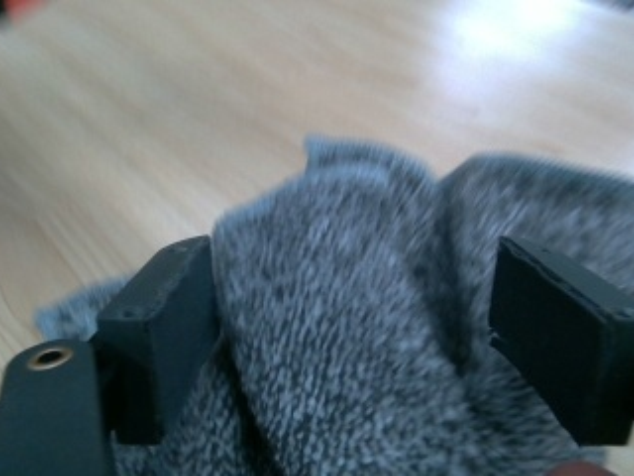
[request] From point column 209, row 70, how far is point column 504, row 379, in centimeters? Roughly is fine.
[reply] 24 cm
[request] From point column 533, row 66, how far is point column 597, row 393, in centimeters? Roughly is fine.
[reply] 28 cm
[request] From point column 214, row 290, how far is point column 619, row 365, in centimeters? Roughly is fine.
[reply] 8 cm
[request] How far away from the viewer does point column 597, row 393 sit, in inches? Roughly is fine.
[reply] 3 in
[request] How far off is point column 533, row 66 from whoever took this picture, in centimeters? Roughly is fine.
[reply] 29 cm
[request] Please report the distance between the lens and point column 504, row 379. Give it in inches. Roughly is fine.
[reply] 4 in
